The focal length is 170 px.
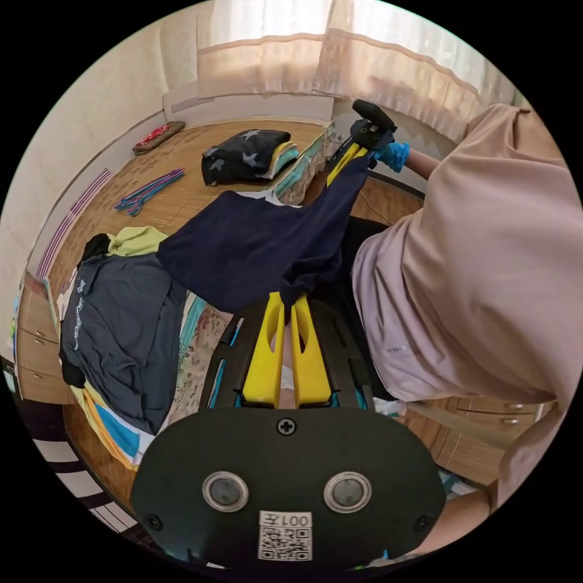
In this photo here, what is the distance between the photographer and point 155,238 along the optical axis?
455 millimetres

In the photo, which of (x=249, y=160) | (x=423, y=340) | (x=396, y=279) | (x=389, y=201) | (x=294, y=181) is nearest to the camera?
(x=423, y=340)

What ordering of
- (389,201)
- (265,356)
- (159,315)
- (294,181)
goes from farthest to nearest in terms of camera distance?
(389,201), (294,181), (159,315), (265,356)

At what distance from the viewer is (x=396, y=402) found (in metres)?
0.319

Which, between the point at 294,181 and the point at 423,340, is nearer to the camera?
the point at 423,340

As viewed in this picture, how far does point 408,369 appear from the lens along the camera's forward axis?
0.694 ft

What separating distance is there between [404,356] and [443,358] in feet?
0.190

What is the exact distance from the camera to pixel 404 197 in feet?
4.464

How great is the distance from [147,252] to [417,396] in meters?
0.790

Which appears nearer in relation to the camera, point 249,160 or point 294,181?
point 249,160

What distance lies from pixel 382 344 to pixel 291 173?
0.730 meters

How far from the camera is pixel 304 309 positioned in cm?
10.5

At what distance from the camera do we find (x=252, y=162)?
44.8 centimetres

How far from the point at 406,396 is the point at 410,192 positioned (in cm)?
203.4

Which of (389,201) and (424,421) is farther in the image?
(389,201)

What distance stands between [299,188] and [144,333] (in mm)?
866

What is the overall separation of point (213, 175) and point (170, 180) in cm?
32.8

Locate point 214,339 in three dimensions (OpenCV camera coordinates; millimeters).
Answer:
(-278, 150, 537)

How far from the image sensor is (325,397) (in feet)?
0.201

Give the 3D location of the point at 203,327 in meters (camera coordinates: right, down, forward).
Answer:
(-0.266, 0.094, 0.451)

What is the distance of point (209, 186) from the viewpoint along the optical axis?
56.7 centimetres

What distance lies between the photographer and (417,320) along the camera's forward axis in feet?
0.649

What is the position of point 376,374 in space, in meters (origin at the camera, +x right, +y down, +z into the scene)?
(0.143, 0.139, 0.262)
